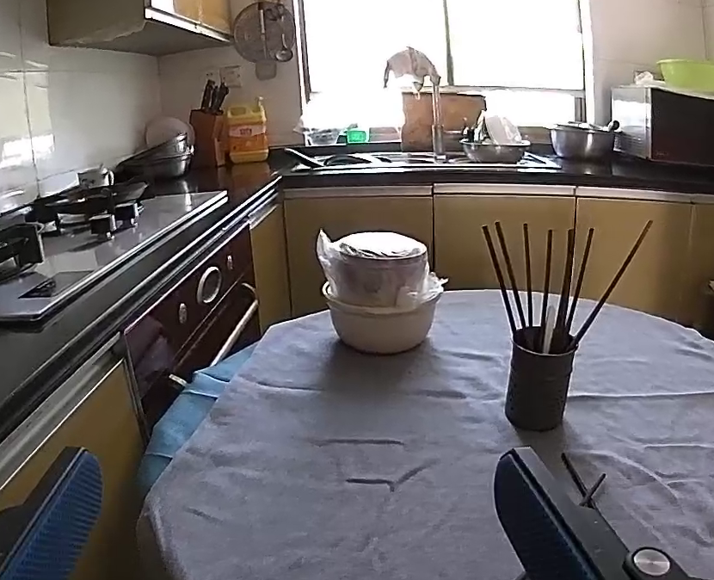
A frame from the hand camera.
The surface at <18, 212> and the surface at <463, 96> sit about 157.9cm from each other.
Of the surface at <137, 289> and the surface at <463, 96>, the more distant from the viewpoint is the surface at <463, 96>.
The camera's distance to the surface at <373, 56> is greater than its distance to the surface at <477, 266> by 41.1cm.
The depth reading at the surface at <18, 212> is 104.8cm.
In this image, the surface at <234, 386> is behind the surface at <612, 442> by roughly 14.4cm.
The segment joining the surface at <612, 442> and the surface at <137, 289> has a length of 60.2cm.
